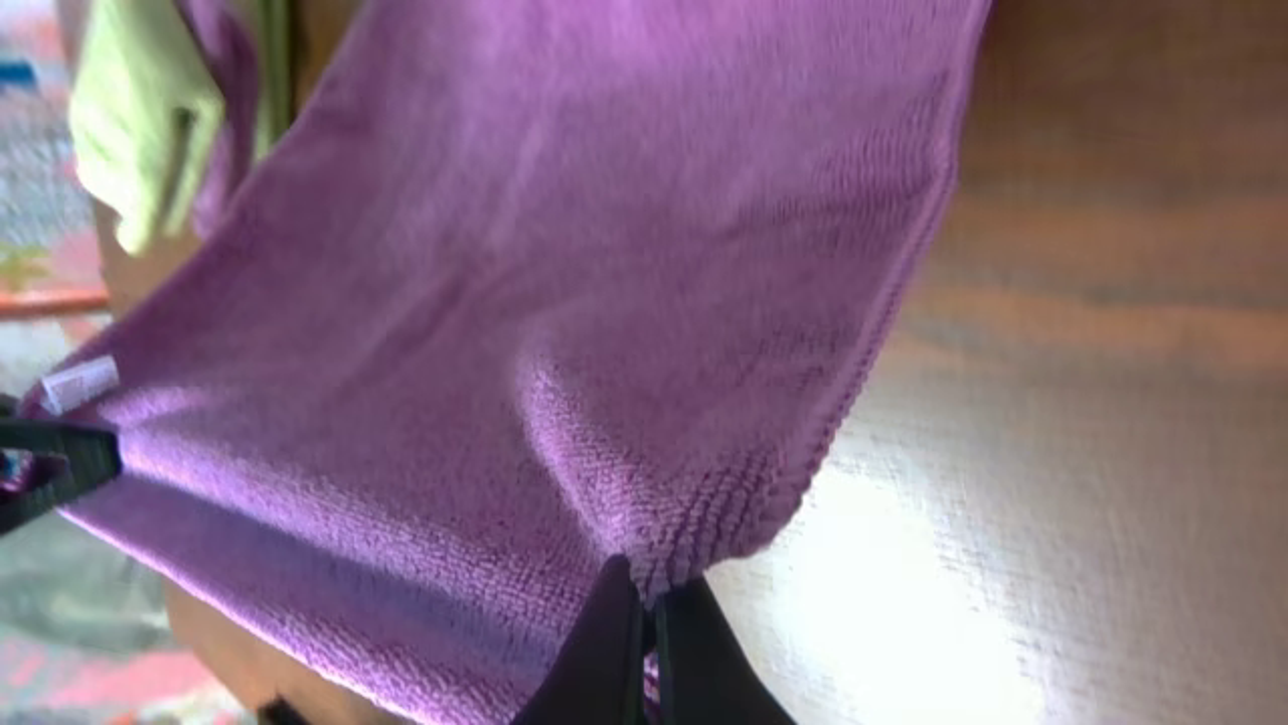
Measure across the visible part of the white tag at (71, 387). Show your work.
Real size ≈ 2.6 cm
Opposite edges: (46, 397), (116, 372)
Size in pixels = √((116 - 46)² + (397 - 372)²) = 74 px
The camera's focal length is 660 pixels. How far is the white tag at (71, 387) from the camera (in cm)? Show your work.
Distance = focal length × real size / size in pixels = 660 × 2.6 / 74 = 23.2 cm
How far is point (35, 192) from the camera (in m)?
0.90
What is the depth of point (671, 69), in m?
0.23
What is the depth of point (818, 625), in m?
0.24
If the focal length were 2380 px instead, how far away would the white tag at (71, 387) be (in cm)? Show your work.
Distance = focal length × real size / size in pixels = 2380 × 2.6 / 74 = 83.6 cm
